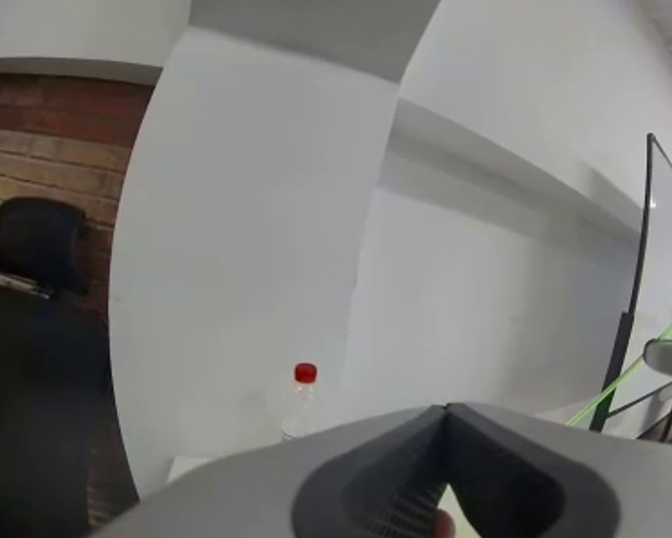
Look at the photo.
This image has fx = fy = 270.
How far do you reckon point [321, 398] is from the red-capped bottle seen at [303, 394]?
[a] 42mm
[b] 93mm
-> [b] 93mm
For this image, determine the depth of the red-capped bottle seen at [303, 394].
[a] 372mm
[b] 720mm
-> [a] 372mm
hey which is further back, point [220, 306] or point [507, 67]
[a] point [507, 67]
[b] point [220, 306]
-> [a] point [507, 67]
